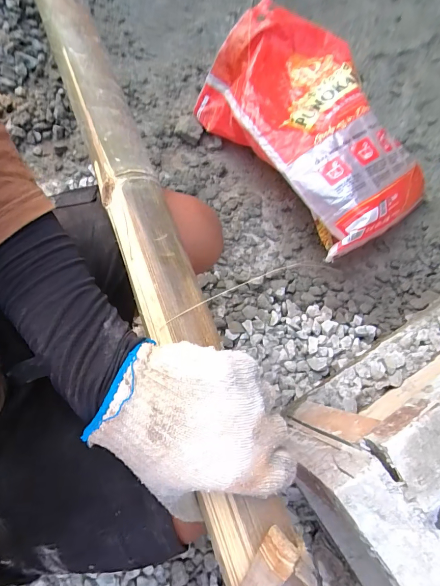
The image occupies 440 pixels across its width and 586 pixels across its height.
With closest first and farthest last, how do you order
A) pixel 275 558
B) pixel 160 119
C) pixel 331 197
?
pixel 275 558 < pixel 331 197 < pixel 160 119

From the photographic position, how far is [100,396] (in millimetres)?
218

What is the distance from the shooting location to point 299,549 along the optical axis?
0.215 m

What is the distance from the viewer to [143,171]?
1.045ft

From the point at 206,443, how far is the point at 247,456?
0.029 meters

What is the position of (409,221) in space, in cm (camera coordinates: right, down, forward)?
(43.6, -16.5, 80.5)

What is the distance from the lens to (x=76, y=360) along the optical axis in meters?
0.222

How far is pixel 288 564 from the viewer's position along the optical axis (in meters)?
0.210

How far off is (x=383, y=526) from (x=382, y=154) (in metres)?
0.612

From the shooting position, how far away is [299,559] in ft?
0.689

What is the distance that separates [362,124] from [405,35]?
0.666 meters

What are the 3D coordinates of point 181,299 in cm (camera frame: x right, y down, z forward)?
(-3.3, 0.6, 28.2)

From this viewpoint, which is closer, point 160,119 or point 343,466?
point 343,466

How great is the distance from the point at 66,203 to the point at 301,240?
1.780ft

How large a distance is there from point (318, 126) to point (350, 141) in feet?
0.227

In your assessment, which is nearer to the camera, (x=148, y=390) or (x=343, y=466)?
(x=148, y=390)

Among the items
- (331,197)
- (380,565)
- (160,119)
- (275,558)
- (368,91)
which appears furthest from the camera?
(368,91)

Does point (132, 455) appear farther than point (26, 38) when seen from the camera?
No

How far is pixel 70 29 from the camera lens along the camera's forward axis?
374mm

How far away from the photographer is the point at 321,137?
2.143 feet

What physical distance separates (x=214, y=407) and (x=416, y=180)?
734mm

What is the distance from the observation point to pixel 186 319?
279 mm

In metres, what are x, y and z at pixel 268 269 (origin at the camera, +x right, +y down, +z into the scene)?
(0.106, -0.053, 0.761)
